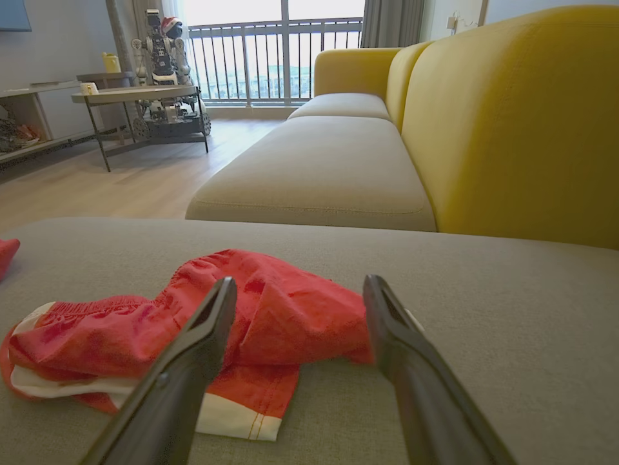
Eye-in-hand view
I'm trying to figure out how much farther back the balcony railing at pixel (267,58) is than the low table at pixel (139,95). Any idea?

Depth difference is 1.85 m.

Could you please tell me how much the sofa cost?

I'm afraid the photo can't show what the sofa cost.

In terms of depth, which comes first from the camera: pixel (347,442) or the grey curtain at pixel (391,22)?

pixel (347,442)

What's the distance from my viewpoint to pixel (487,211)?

Looks like 0.61 m.

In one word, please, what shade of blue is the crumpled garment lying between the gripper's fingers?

Red

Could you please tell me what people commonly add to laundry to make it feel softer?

Fabric softener

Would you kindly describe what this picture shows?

A gripper's two dark fingers are held over a crumpled piece of clothing on a sofa, in a living room with a table, a robot and a large window with a railing outside.

